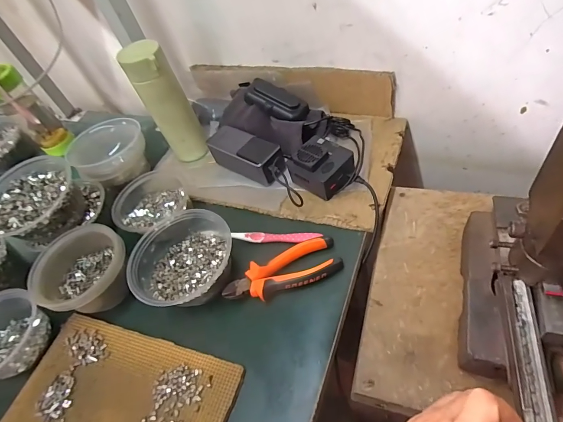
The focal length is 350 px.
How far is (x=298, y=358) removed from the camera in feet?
1.28

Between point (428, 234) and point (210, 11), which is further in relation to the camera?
point (210, 11)

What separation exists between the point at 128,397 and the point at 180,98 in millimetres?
426

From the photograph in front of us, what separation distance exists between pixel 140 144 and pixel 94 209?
0.14 m

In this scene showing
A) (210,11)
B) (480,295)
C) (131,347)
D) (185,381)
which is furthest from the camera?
(210,11)

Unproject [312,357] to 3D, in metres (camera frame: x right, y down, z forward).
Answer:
(0.035, 0.163, 0.386)

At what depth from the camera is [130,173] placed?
59.7 centimetres

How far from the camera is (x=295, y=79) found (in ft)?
1.97

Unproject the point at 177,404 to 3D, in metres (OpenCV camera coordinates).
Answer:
(-0.112, 0.210, 0.385)

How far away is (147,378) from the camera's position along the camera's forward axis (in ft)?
1.36

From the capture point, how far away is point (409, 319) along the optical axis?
406 mm

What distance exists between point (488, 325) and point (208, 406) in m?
0.30

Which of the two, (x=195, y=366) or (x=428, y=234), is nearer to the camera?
(x=195, y=366)

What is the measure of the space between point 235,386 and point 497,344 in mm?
274

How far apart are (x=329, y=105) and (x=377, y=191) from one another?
21.6 cm

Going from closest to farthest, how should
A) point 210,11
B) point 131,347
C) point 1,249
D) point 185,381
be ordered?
point 185,381
point 131,347
point 1,249
point 210,11

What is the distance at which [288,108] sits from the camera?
1.859 feet

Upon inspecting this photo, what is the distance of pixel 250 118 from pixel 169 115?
0.13m

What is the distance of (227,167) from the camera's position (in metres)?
0.60

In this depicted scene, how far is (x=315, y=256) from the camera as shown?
1.561ft

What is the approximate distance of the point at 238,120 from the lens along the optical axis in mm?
596

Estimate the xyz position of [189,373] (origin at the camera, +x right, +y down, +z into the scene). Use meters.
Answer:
(-0.103, 0.185, 0.403)
